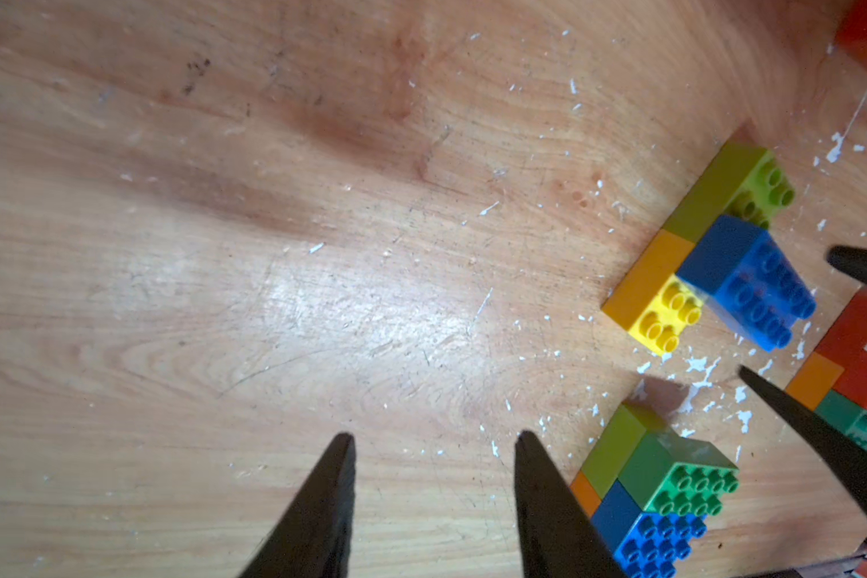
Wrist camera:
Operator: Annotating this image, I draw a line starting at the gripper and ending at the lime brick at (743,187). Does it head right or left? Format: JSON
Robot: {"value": "right"}
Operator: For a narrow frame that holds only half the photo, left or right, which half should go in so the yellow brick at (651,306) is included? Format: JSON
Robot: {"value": "right"}
